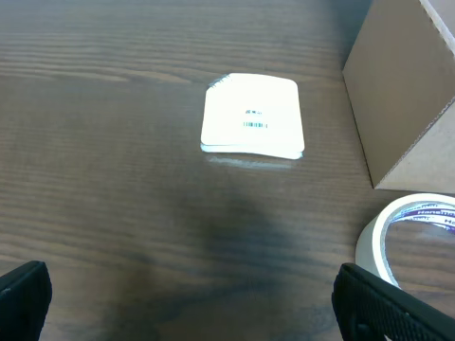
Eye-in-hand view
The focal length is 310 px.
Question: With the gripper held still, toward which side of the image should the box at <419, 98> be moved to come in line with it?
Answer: Left.

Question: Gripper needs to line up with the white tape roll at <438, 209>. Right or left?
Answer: Right.

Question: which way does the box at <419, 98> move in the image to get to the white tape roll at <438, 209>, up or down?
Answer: Down.

